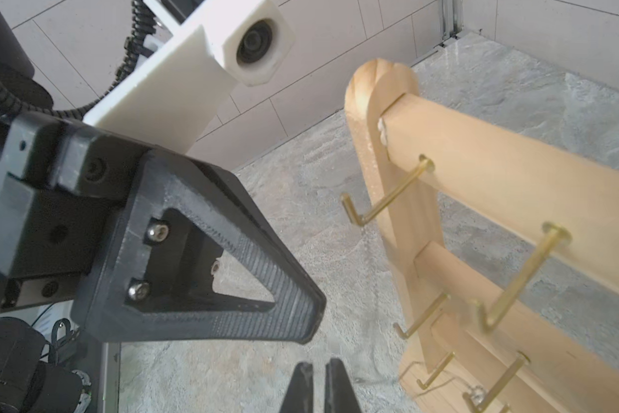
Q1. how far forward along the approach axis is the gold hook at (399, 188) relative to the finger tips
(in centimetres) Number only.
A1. 4.1

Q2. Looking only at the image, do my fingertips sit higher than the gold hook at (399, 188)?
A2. No

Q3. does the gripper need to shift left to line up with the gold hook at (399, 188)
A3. No

